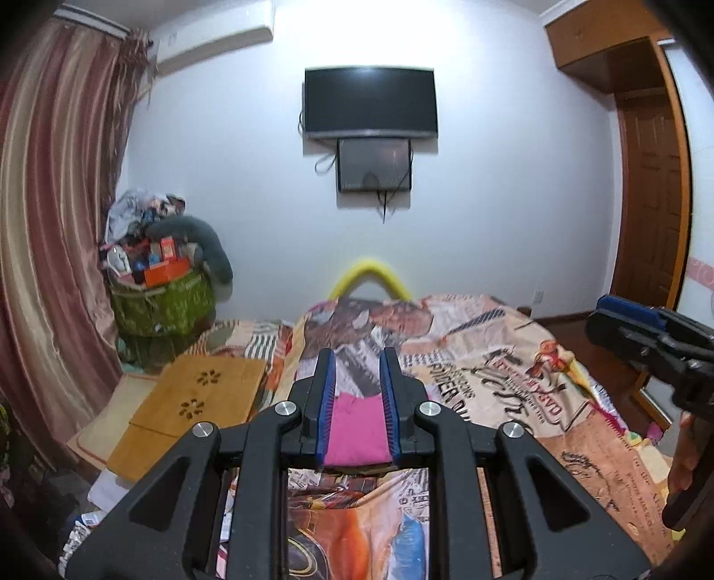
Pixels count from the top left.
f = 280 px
Let me know the depth of the surface at (156, 180).
Answer:
around 1.37m
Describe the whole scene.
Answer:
A black gripper reaches over a bed with a patterned, printed cover, where a piece of bright pink fabric lies. Behind it is a white wall with two dark screens mounted one above the other and a curved yellow object below them. A striped curtain and a green container piled with items are on the left, and a brown door is on the right.
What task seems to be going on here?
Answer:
The gripper seems to be handling or folding a piece of pink fabric on the bed.
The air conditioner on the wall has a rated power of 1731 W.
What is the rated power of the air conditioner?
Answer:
The air conditioner's rated power is 1731 W.
Pick the farther one: the yellow foam arch at (372, 269) or the TV at (369, 103).
Answer:
the yellow foam arch
The pink pants at (355, 428) are less than 0.62m from camera, true? Reply YES or NO.
Answer:
YES
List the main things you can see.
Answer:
Gripper, bed, pink fabric, wall screens, yellow arch, striped curtain, green container, wooden board, air conditioner, brown door
Estimate the distance that separates the green basket at (161, 304) and the pink pants at (355, 428).
Answer:
around 1.25m
